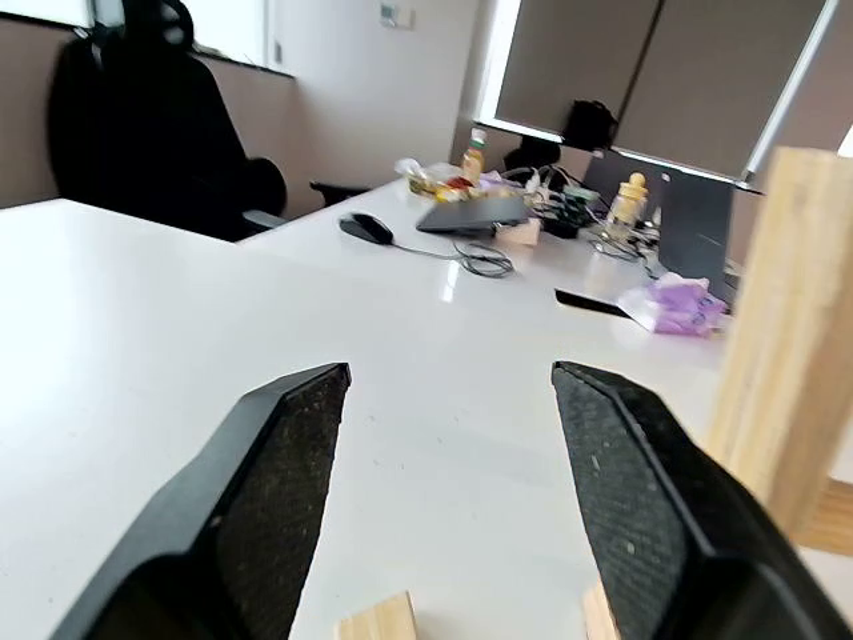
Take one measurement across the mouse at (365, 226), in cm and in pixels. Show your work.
Physical span ≈ 9.4 cm
Edge pixels: (341, 218), (393, 235)
Span in pixels = √((393 - 341)² + (235 - 218)²) = 55 px
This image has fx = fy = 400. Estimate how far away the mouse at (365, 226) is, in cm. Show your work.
Depth = focal length · physical span / span in pixels = 400 · 9.4 / 55 = 68.4 cm
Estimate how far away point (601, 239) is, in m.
1.147
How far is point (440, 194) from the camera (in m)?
1.095
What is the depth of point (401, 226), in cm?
80.0
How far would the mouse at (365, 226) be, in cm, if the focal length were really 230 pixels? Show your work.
Depth = focal length · physical span / span in pixels = 230 · 9.4 / 55 = 39.3 cm
